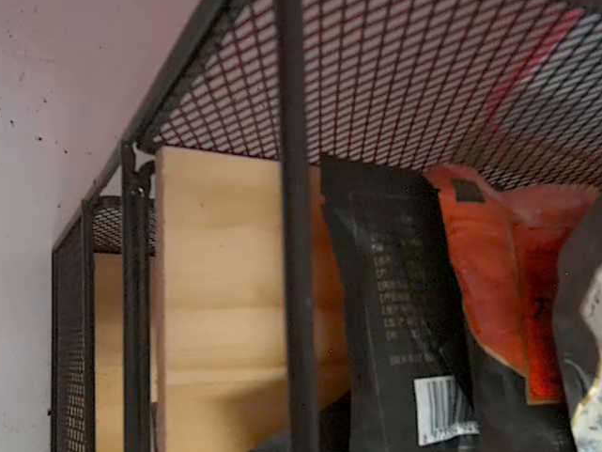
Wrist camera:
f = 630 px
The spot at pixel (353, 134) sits 165 mm from the camera.
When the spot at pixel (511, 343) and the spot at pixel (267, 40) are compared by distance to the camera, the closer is the spot at pixel (267, 40).
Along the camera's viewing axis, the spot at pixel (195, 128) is 164 mm out.
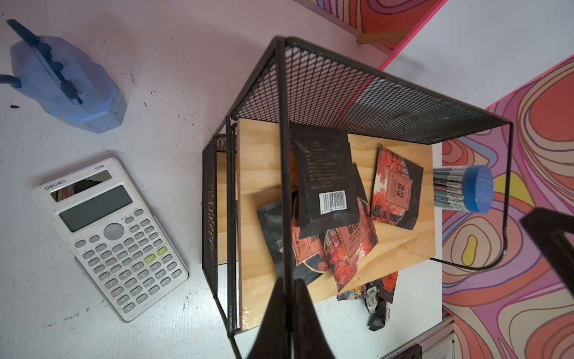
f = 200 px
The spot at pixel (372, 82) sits 115 mm from the camera.
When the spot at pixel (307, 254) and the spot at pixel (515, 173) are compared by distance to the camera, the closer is the spot at pixel (307, 254).
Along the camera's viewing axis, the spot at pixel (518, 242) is 560 mm out.
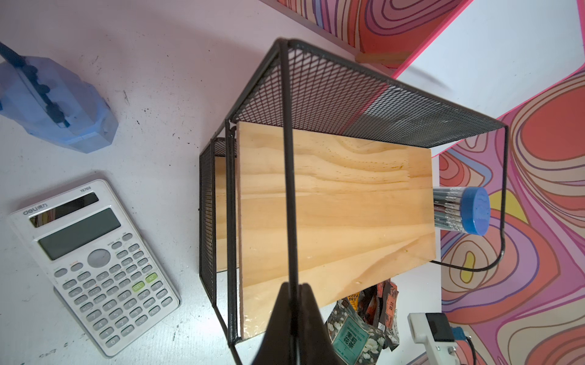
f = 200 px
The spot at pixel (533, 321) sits 552 mm from the camera.
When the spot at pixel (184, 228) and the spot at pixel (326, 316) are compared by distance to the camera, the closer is the spot at pixel (184, 228).
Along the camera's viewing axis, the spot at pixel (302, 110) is 140 mm out.
